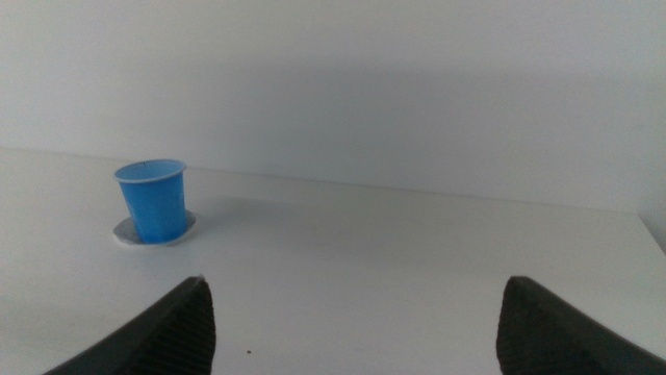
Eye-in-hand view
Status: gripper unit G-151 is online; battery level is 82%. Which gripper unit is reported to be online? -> Gripper unit G-151.
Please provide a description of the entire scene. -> A blue cup stands on a round, silver-grey disc towards the left of a plain, pale surface, with a light-coloured wall behind it. Two dark gripper fingers extend into view from the lower corners. The rest of the surface is almost empty apart from a tiny dark speck near the bottom.
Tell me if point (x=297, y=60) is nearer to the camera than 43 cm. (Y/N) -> N
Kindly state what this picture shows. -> The picture shows a blue cup on a round, silver-grey disc, resting on a pale surface in front of a robotic gripper.
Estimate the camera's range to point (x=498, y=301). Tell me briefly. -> The z-distance from the camera to point (x=498, y=301) is 43.3 cm.
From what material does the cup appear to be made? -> It appears to be made of plastic.
